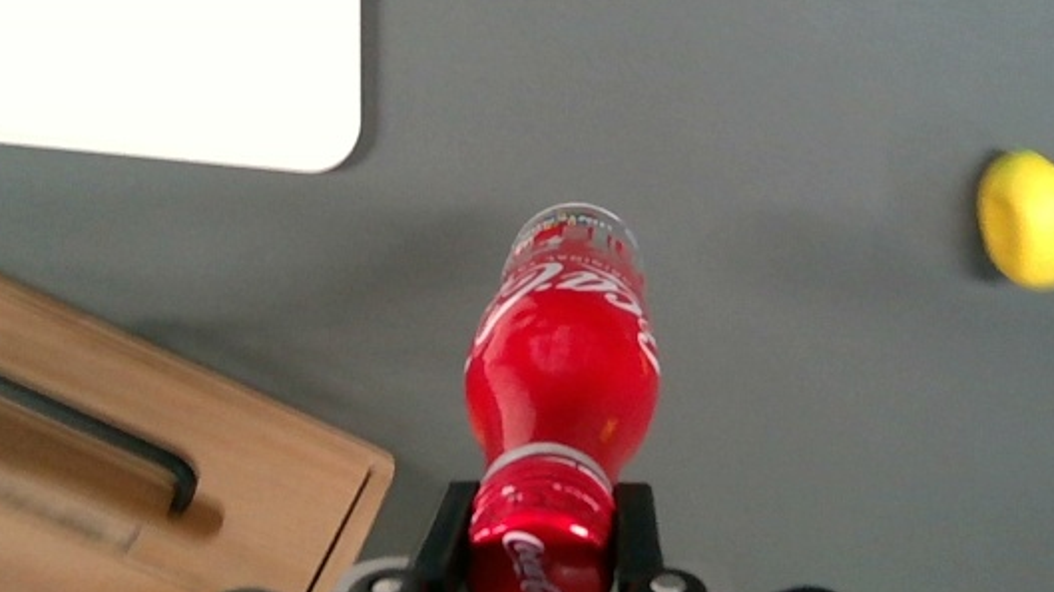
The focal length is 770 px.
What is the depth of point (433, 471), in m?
0.56
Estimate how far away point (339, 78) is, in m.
0.46
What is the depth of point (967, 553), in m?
0.58
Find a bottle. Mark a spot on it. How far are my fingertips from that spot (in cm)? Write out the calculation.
Where the fingertips would meet: pixel (537, 528), depth ≈ 15.5 cm
Bottle: pixel (564, 361), depth ≈ 17.5 cm
Forward = object depth - fingertip depth = 17.5 - 15.5 = 2.0 cm
Right of the fingertips ≈ 0.5 cm
Down from the fingertips ≈ -3.1 cm
Total distance = √(forward² + right² + down²) = √(2.0² + 0.5² + (-3.1)²) = 3.7 cm
